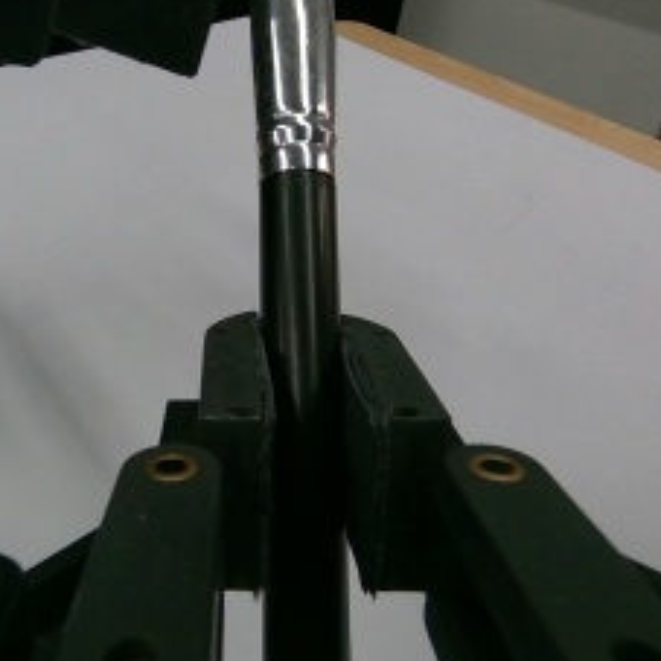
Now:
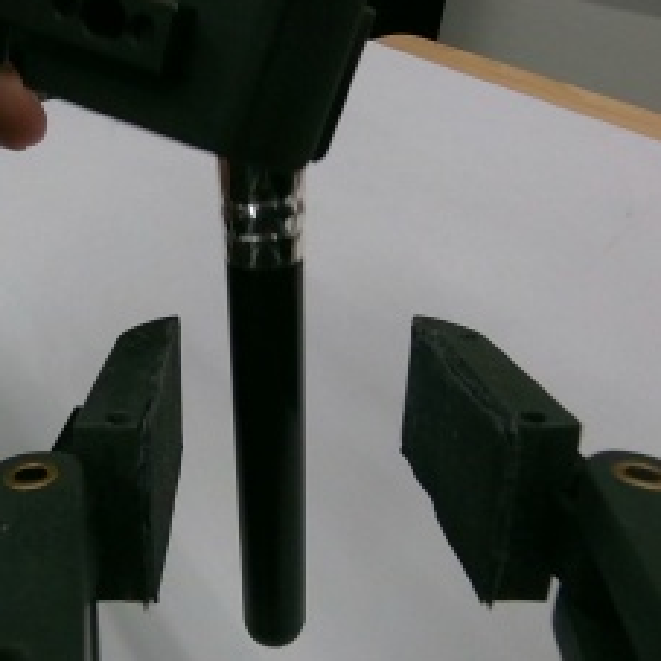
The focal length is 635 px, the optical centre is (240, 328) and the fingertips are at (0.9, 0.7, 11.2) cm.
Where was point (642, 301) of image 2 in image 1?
[526, 277]
